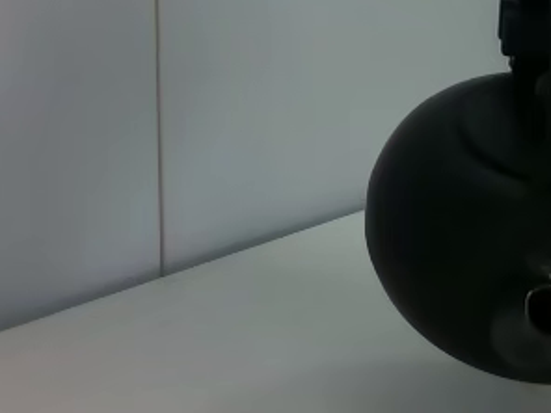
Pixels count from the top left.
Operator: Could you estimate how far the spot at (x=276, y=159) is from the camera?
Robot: Looking through the camera, the spot at (x=276, y=159) is about 70.9 centimeters away.
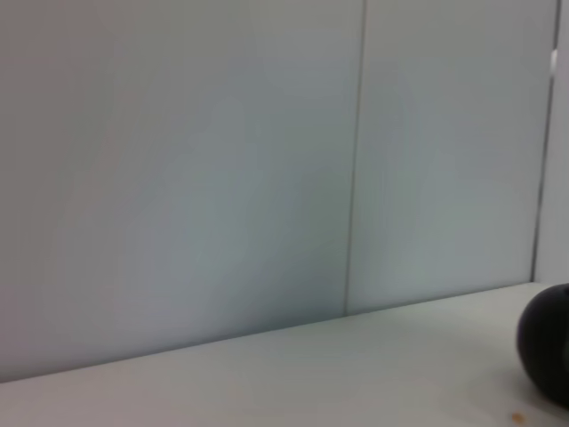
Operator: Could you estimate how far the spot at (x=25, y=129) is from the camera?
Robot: Looking through the camera, the spot at (x=25, y=129) is about 41.3 centimeters away.
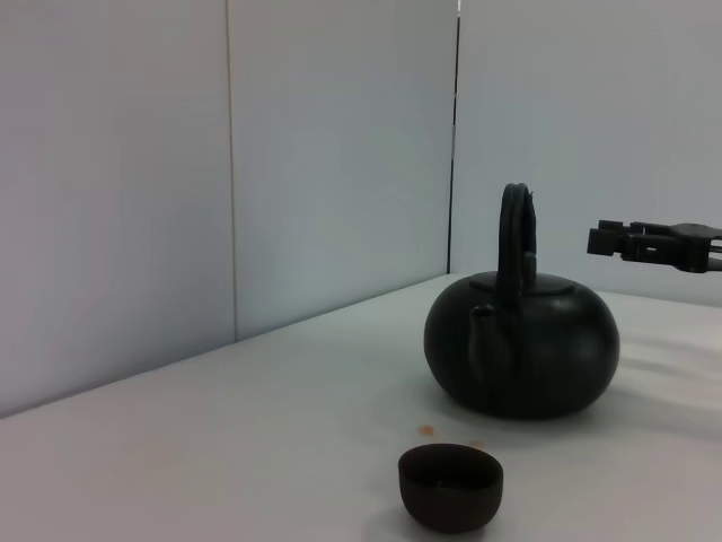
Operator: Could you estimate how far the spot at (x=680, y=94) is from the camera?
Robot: Looking through the camera, the spot at (x=680, y=94) is about 78.0 centimeters away.
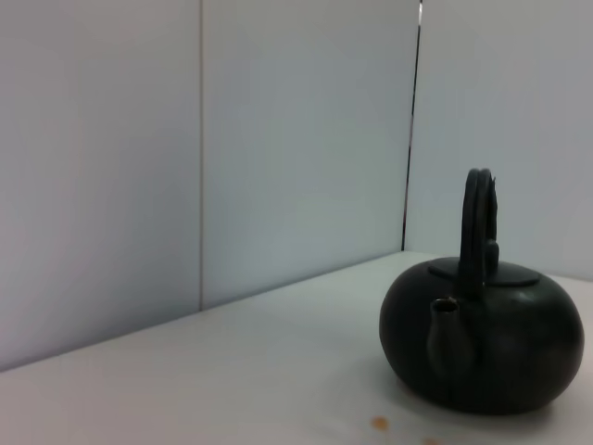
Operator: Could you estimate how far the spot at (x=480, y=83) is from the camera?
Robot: Looking through the camera, the spot at (x=480, y=83) is about 77.7 centimeters away.
